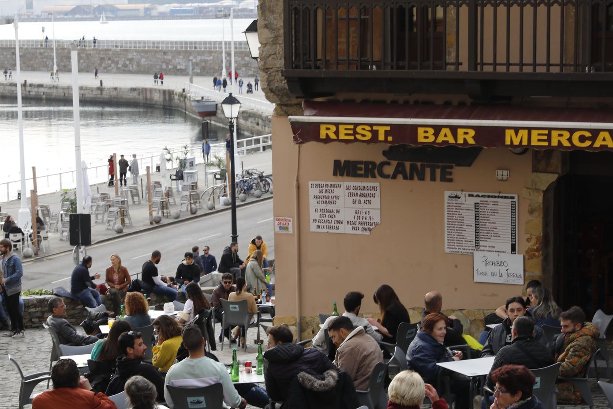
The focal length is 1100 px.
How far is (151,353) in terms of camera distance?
12.6 m

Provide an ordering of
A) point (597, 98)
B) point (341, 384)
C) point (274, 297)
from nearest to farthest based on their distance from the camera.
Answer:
point (341, 384) → point (597, 98) → point (274, 297)

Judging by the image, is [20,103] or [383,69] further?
[20,103]

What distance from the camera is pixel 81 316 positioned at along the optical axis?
18542 millimetres

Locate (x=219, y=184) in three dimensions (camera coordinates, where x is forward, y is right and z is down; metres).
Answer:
(39.34, -3.12, -0.70)

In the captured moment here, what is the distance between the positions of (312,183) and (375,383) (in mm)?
6226

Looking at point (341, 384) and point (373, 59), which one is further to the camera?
point (373, 59)

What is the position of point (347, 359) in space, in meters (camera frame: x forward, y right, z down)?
(9.67, 0.36, 1.36)

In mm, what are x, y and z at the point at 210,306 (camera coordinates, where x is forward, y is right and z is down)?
(14583, -1275, 1352)

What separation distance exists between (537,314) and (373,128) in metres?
3.32

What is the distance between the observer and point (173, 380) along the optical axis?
29.5 ft

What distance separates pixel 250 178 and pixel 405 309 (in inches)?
1058

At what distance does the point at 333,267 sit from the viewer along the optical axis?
609 inches

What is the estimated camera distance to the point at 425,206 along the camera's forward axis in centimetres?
1471

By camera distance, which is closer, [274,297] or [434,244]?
[434,244]

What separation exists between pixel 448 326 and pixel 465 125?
281 cm

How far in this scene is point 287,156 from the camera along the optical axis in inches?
609

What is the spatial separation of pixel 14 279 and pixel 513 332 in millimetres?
9311

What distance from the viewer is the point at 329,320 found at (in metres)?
10.0

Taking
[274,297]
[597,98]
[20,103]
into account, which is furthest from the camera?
[20,103]

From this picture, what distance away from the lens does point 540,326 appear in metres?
11.4

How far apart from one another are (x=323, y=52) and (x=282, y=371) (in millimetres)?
6171

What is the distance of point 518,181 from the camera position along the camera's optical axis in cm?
1404
